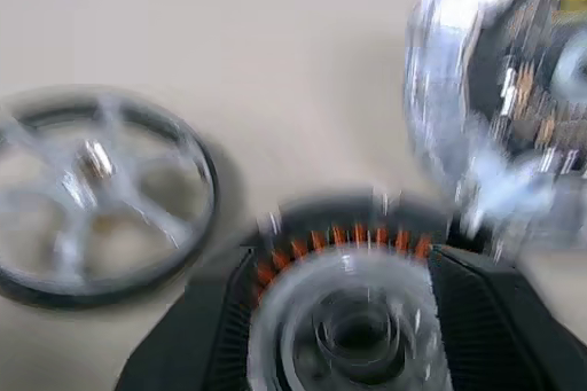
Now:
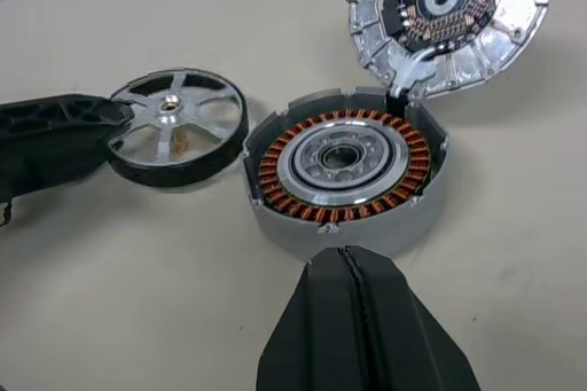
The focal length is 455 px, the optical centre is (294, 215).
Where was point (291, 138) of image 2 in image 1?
[278, 274]
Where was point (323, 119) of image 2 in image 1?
[337, 241]
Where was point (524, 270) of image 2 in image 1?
out of view
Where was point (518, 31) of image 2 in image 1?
out of view
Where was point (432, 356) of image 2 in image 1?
on the gripper
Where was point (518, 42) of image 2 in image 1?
out of view
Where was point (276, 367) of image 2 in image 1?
on the gripper
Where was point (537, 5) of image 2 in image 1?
out of view
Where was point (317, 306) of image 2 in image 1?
on the gripper
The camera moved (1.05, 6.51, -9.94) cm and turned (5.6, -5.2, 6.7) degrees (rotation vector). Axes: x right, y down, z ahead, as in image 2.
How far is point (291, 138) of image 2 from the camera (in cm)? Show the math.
Match in image 1: (278, 274)
Lens distortion: small
Without the rotation = (278, 274) rotated by (-5.6, 5.2, -6.7) degrees = (329, 319)
Shift in y = 319 - 138 = 181 px
Pixels from centre = 319 - 215 = 104 px
Depth = (focal length · move down - pixels from centre · move ahead) / shift = (455 · 6.51 - 104 · (-9.94)) / 181 = (2962.05 - (-1033.76)) / 181 = 3995.81 / 181 = 22.1 cm
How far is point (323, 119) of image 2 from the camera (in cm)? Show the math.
Match in image 1: (337, 241)
Lens distortion: small
Without the rotation = (337, 241) rotated by (-5.6, 5.2, -6.7) degrees = (385, 279)
Shift in y = 279 - 119 = 160 px
Pixels from centre = 279 - 215 = 64 px
Depth = (focal length · move down - pixels from centre · move ahead) / shift = (455 · 6.51 - 64 · (-9.94)) / 160 = (2962.05 - (-636.16)) / 160 = 3598.21 / 160 = 22.5 cm
